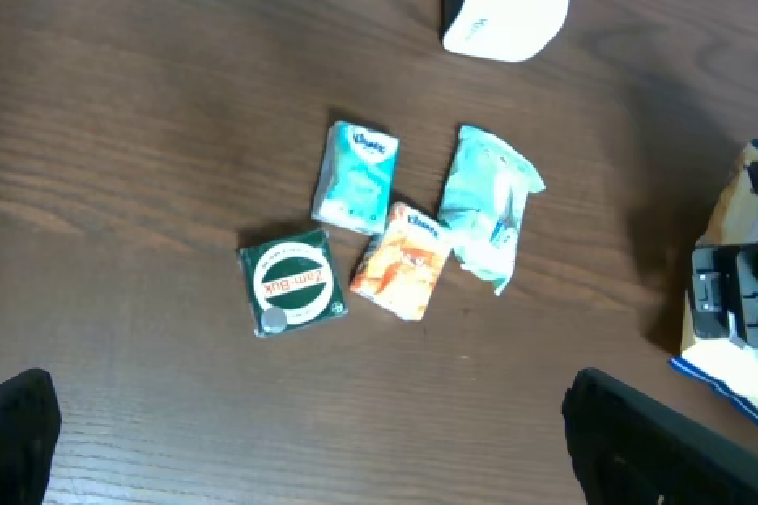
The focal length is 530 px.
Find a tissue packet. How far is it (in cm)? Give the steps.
Pixel: (491, 180)
Endpoints: (444, 194), (520, 223)
Size in pixels = √((520 − 444)² + (223 − 194)²) = 81 px
Physical size ≈ 6.0 cm
Distance from the camera = focal length × physical size / size in pixels = 530 × 6.0 / 81 = 39.3 cm
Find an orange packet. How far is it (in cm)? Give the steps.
Pixel: (405, 256)
Endpoints: (382, 307), (427, 217)
Size in pixels = √((427 − 382)² + (307 − 217)²) = 101 px
Physical size ≈ 7.4 cm
Distance from the camera = focal length × physical size / size in pixels = 530 × 7.4 / 101 = 38.8 cm
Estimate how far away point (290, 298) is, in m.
0.360
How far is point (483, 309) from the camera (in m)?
0.416
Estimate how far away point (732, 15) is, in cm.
54.2
